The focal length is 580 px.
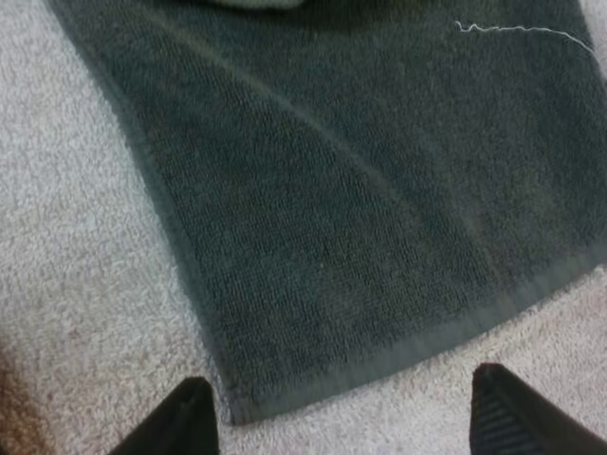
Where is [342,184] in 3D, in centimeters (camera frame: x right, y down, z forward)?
(1.2, -2.4, 25.5)

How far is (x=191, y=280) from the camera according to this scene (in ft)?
0.76

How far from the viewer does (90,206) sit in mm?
223

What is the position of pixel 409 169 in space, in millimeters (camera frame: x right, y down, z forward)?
(43, -31, 265)

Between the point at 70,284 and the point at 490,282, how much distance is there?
182mm

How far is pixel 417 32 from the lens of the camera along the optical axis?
0.896 ft

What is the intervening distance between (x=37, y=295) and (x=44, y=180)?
4.3 centimetres

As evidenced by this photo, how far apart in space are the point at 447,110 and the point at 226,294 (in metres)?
0.14

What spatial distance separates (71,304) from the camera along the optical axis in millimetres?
218

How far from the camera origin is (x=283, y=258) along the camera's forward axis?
245 millimetres

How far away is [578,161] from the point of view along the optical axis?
29.1cm

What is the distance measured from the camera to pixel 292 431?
0.786ft

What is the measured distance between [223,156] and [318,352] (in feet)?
0.30

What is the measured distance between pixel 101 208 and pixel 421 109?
0.15m

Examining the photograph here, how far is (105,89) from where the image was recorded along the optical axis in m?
0.23

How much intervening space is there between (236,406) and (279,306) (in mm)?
43

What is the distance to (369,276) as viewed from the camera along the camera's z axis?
0.839 ft

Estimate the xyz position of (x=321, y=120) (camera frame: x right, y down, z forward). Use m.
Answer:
(0.003, -0.052, 0.256)
